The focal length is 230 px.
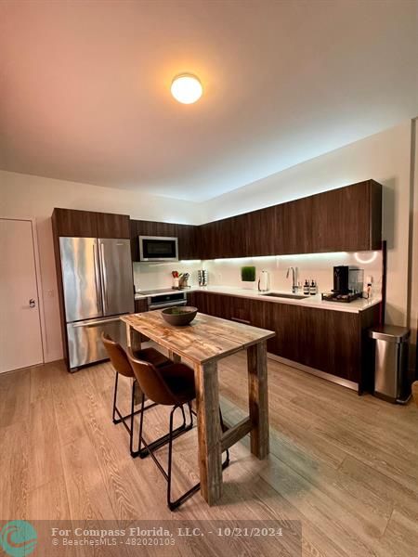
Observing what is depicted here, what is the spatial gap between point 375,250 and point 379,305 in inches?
25.4

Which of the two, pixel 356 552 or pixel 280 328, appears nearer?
pixel 356 552

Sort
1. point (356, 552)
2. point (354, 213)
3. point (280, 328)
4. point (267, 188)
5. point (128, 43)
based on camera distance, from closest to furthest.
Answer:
1. point (356, 552)
2. point (128, 43)
3. point (354, 213)
4. point (280, 328)
5. point (267, 188)

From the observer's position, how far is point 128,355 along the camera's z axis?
1579 mm

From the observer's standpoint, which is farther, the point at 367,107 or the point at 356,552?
the point at 367,107

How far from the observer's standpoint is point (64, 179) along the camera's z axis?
359 cm

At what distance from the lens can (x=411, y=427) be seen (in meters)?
1.92

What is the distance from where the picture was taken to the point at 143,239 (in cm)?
409

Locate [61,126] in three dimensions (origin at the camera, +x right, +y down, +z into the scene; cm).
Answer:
(-144, -149, 223)

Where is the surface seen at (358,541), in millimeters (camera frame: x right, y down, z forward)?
(766, 1353, 1170)

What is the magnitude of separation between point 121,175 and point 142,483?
3716 mm

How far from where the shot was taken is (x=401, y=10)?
1304 millimetres

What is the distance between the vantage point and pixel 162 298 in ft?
13.7

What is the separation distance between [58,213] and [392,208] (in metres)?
4.09

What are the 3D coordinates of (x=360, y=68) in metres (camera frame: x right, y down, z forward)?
(1.13, -1.56, 1.69)

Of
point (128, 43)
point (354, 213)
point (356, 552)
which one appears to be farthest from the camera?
point (354, 213)

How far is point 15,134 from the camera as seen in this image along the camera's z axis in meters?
2.32

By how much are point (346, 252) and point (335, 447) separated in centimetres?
201

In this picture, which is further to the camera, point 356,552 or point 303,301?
point 303,301

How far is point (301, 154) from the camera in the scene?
122 inches

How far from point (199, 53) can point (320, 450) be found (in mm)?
2965

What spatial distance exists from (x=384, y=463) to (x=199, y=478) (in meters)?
1.30

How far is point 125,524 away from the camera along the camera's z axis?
1303 millimetres
